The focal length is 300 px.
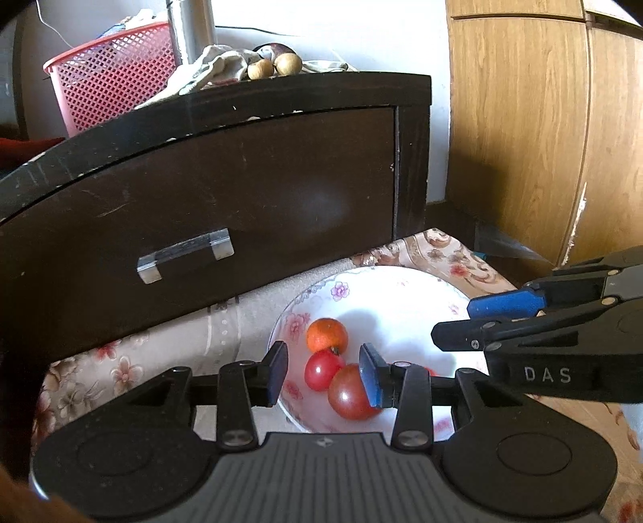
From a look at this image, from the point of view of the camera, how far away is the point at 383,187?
0.308m

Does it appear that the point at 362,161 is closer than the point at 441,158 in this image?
Yes

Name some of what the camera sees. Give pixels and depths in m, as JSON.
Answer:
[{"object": "larger tomato", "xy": [352, 392], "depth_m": 0.190}, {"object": "small tomato", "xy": [322, 369], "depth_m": 0.213}]

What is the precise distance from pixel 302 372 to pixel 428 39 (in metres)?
0.860

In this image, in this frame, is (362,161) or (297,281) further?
(297,281)

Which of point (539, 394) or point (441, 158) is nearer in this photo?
point (539, 394)

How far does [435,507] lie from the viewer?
0.126ft

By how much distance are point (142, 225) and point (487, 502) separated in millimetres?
280

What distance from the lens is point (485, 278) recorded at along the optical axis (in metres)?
0.313

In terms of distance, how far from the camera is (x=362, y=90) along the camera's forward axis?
234 millimetres

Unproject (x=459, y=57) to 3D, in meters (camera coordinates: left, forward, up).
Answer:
(-0.373, 0.586, 0.606)

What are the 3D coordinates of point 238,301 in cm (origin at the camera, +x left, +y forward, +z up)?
(8.7, 29.9, -2.3)

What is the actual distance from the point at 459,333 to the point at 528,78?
68.2cm

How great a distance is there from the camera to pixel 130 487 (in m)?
0.037

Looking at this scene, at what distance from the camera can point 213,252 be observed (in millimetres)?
250

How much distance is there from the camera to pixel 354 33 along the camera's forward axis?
525mm

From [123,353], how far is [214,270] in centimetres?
13.9

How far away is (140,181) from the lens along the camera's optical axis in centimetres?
20.5
